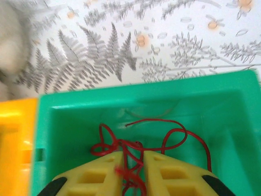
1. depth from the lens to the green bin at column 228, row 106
about 3.5 inches
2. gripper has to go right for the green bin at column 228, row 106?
yes
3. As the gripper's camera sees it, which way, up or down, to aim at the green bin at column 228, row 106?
up
